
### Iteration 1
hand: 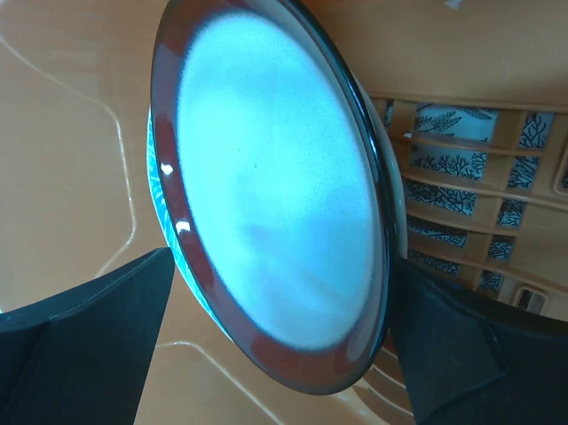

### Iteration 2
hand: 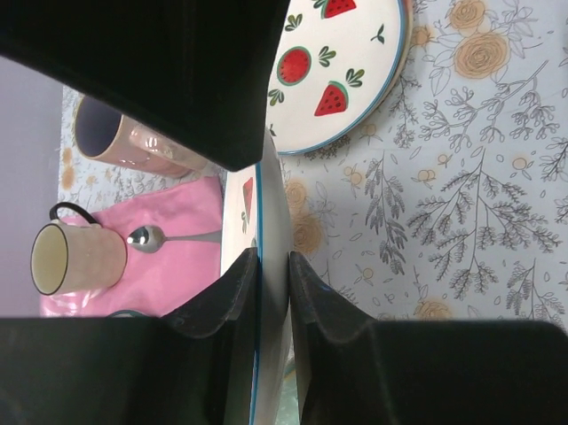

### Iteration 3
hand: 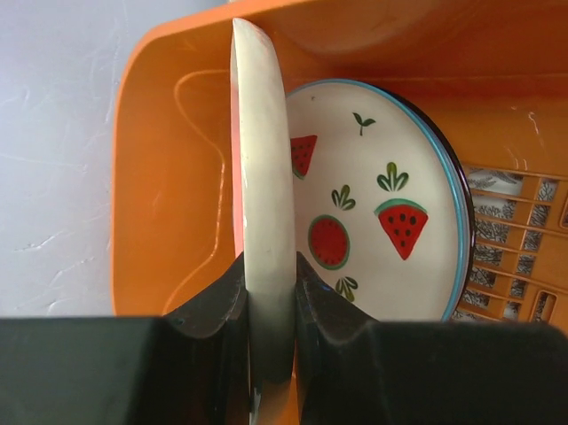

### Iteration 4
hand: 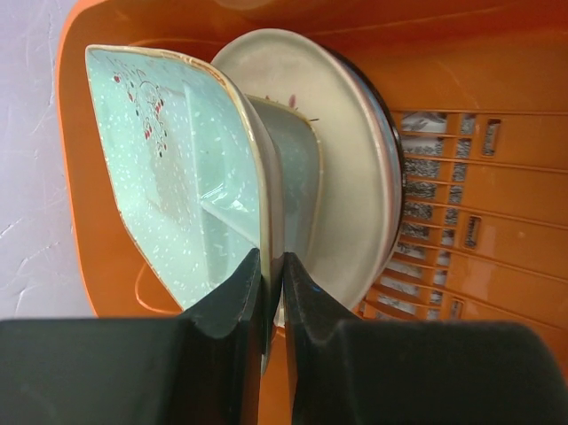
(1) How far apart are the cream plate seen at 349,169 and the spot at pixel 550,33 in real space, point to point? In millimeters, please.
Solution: 129 millimetres.
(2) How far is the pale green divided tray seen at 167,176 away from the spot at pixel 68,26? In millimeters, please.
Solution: 128 millimetres.
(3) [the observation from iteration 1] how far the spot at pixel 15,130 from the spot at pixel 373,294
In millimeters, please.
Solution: 239 millimetres.
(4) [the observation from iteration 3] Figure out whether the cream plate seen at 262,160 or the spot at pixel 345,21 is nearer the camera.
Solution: The cream plate seen at 262,160.
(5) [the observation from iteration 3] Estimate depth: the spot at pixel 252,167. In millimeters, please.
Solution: 97 millimetres.
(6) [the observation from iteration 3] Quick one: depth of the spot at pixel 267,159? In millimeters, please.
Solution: 98 millimetres.
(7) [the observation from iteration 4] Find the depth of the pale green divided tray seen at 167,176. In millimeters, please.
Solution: 225 millimetres.
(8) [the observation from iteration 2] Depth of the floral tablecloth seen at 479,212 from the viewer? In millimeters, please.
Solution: 275 millimetres.
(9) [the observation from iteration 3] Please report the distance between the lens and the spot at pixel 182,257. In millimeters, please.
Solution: 346 millimetres.
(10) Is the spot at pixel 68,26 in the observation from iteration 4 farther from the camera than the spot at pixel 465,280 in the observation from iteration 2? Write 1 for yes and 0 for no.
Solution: 0
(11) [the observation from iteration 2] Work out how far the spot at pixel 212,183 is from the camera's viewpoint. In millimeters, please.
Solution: 404 millimetres.
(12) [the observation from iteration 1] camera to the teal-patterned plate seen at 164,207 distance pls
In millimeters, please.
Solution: 242 millimetres.
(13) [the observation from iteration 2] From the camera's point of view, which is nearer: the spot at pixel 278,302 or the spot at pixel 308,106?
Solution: The spot at pixel 278,302.
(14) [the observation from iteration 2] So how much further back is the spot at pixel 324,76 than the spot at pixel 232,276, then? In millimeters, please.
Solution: 229 millimetres.
